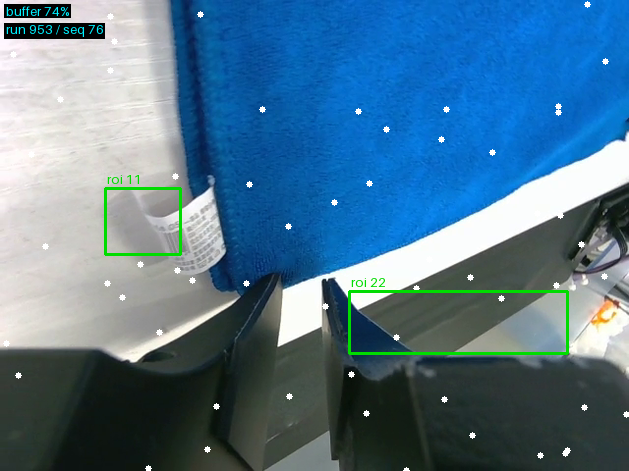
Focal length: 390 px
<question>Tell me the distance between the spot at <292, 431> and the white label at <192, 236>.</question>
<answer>7.7 inches</answer>
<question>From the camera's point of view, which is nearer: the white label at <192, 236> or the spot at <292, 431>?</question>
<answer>Pretty sure it's the white label at <192, 236>.</answer>
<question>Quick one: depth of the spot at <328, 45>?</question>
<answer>Looks like 4.2 inches.</answer>
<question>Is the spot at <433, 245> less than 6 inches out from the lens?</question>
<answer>Nope</answer>
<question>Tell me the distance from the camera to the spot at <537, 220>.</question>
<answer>Its depth is about 11.1 inches.</answer>
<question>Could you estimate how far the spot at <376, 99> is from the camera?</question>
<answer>The depth is 5.0 inches.</answer>
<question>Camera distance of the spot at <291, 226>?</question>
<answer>Depth: 5.5 inches.</answer>
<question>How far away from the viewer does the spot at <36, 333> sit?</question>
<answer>It's about 4.4 inches away.</answer>
